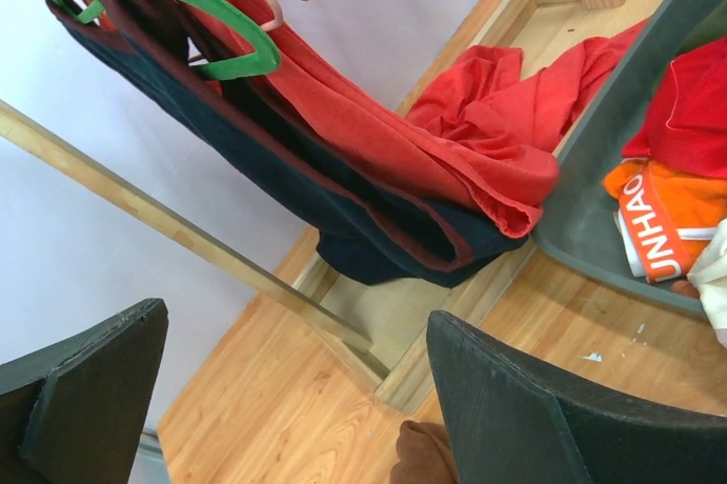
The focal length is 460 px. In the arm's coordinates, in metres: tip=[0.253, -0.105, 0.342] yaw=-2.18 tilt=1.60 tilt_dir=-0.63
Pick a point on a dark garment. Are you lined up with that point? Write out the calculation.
Dark garment: at (392, 237)
Spot straight below the gripper: below the image
Gap right in the image ≈ -0.027 m
Gap up in the image ≈ 0.144 m
Image right, in the arm's axes = (cos(yaw), sin(yaw)) = (cos(-2.18), sin(-2.18)) = (-0.572, -0.820)
Image up, in the arm's axes = (-sin(yaw), cos(yaw)) = (0.820, -0.572)
Move = gap right × image right + gap up × image up = -0.027 × (-0.572, -0.820) + 0.144 × (0.820, -0.572) = (0.134, -0.060) m
Target = tip + move = (0.253, -0.105) + (0.134, -0.060) = (0.387, -0.165) m
Length of the move = √(0.134² + (-0.060)²) = 0.147 m
Lined up (within 0.02 m)? 0.147 ≥ 0.02, so no
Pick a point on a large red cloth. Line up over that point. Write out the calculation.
Large red cloth: at (464, 153)
Spot straight below the gripper: below the image
Gap right in the image ≈ 0.039 m
Gap up in the image ≈ 0.185 m
Image right, in the arm's axes = (cos(yaw), sin(yaw)) = (cos(-2.18), sin(-2.18)) = (-0.572, -0.820)
Image up, in the arm's axes = (-sin(yaw), cos(yaw)) = (0.820, -0.572)
Move = gap right × image right + gap up × image up = 0.039 × (-0.572, -0.820) + 0.185 × (0.820, -0.572) = (0.129, -0.138) m
Target = tip + move = (0.253, -0.105) + (0.129, -0.138) = (0.382, -0.243) m
Length of the move = √(0.129² + (-0.138)²) = 0.189 m
Lined up already (within 0.02 m)? 0.189 ≥ 0.02, so no
